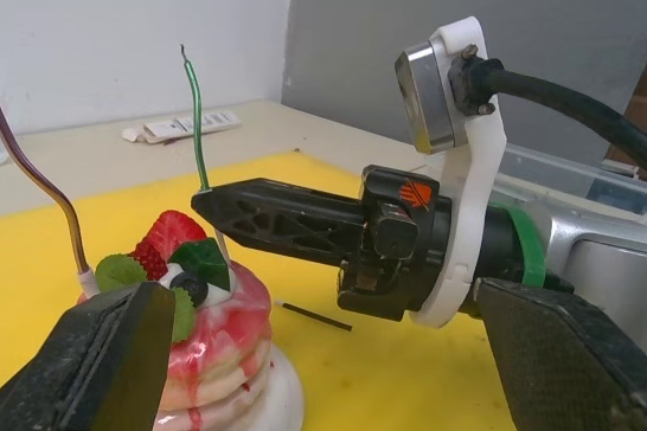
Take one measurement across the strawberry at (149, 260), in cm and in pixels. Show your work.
Actual span ≈ 1.6 cm
Opposite edges: (137, 245), (162, 276)
Span in pixels = √((162 − 137)² + (276 − 245)²) = 40 px
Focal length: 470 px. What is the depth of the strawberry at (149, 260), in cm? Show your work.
Distance = focal length × actual span / span in pixels = 470 × 1.6 / 40 = 18.8 cm
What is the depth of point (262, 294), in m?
0.207
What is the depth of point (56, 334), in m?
0.072
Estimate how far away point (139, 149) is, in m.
0.599
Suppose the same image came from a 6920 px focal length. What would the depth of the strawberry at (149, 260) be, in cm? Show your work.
Distance = focal length × actual span / span in pixels = 6920 × 1.6 / 40 = 276.8 cm
